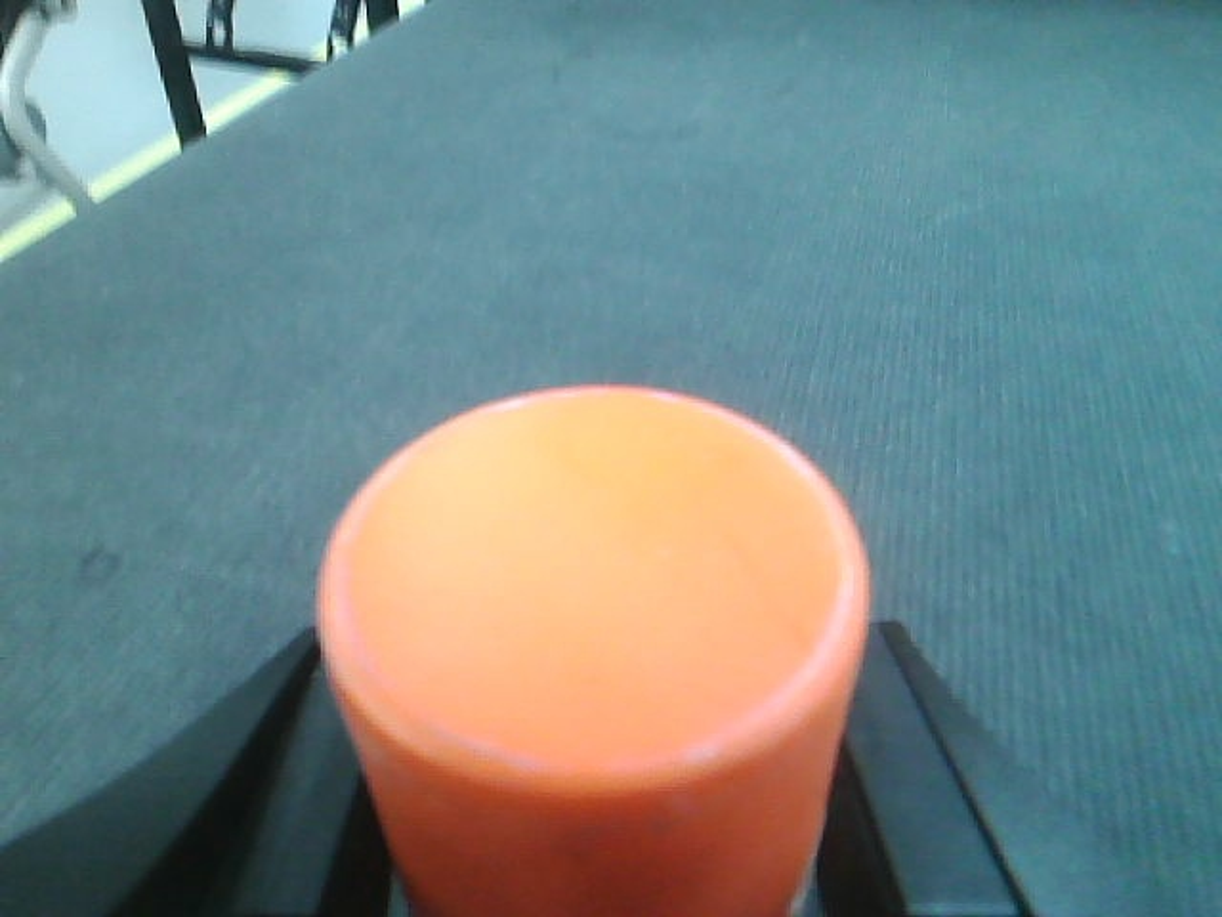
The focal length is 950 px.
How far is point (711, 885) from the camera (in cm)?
7.0
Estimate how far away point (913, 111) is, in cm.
35.3
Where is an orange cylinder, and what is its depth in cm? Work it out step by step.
Pixel: (592, 597)
Edge pixels: (323, 651), (862, 651)
Size in the image = 862 − 323 = 539 px
Actual size ≈ 4.1 cm
Distance = focal length × actual size / size in the image = 950 × 4.1 / 539 = 7.2 cm
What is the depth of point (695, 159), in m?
0.32
